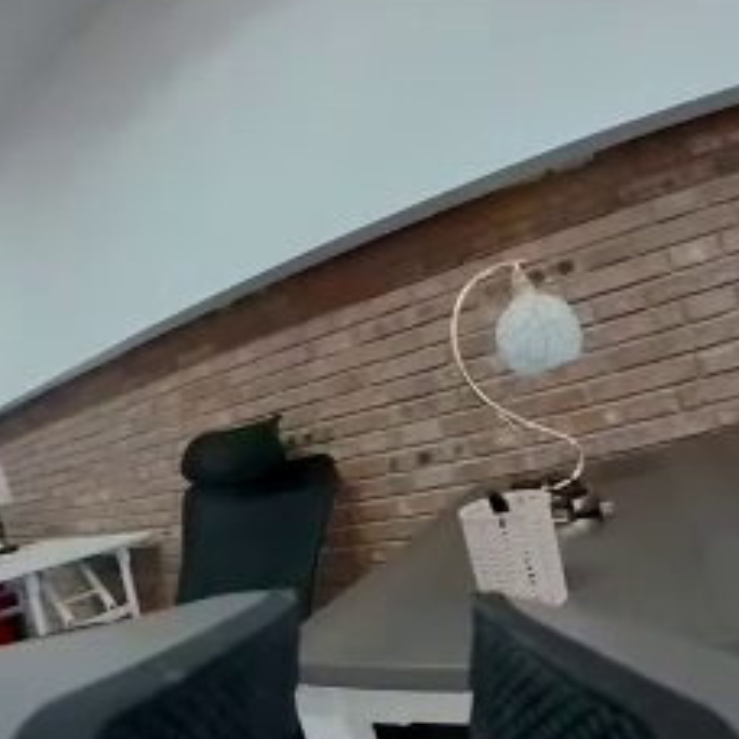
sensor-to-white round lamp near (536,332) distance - 70.8cm
